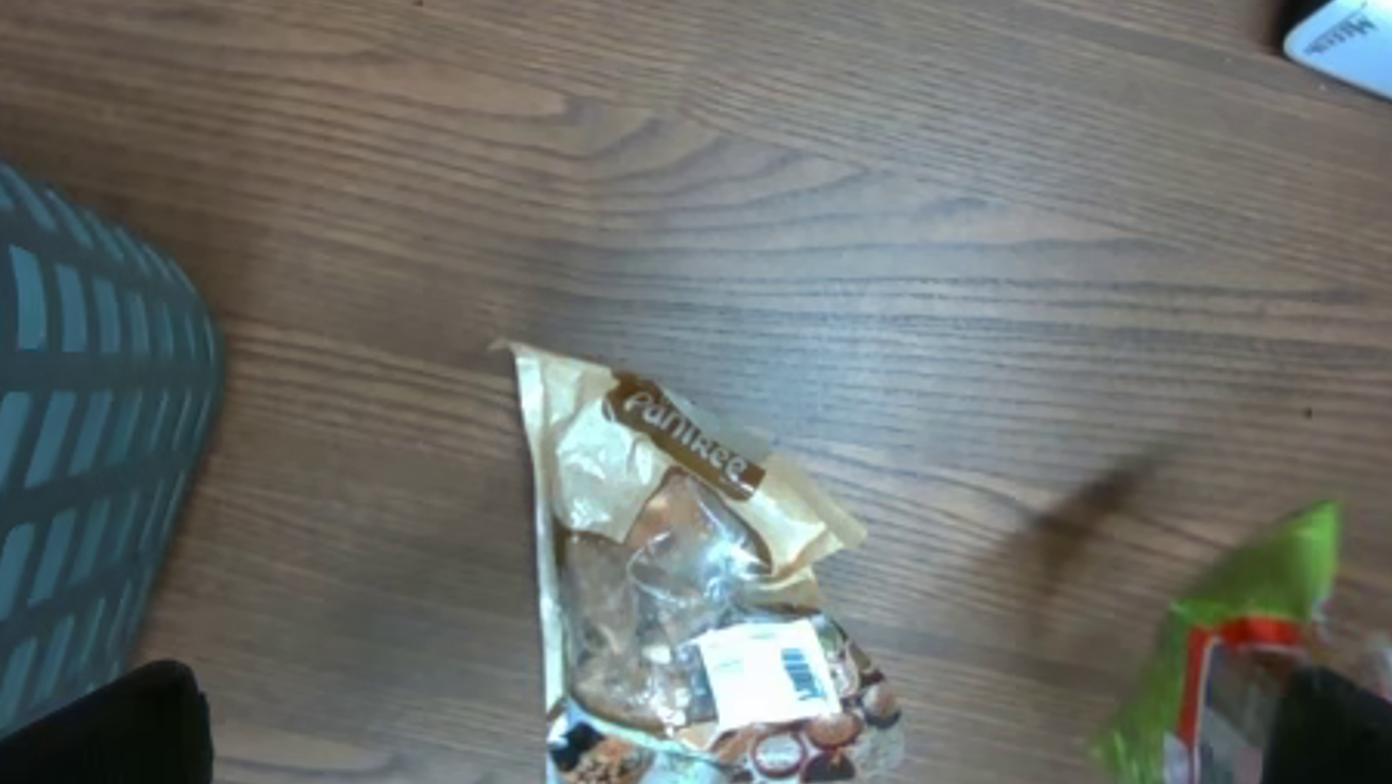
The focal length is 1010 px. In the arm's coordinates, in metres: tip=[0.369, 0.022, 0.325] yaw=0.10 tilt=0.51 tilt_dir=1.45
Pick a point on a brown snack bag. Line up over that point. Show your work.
Brown snack bag: at (714, 689)
Going straight down, the gripper lands at: (628, 480)
Gap right in the picture ≈ 0.034 m
Gap up in the picture ≈ -0.081 m
Picture right, in the arm's axes = (cos(yaw), sin(yaw)) = (cos(0.10), sin(0.10)) = (0.995, 0.100)
Picture up, in the arm's axes = (-sin(yaw), cos(yaw)) = (-0.100, 0.995)
Move = gap right * picture right + gap up * picture up = 0.034 * (0.995, 0.100) + (-0.081) * (-0.100, 0.995) = (0.042, -0.077) m
Target = tip + move = (0.369, 0.022) + (0.042, -0.077) = (0.411, -0.055) m
Distance to move = sqrt(0.042^2 + (-0.077)^2) = 0.088 m
Lined up already (within 0.02 m)? 0.088 >= 0.02, so no
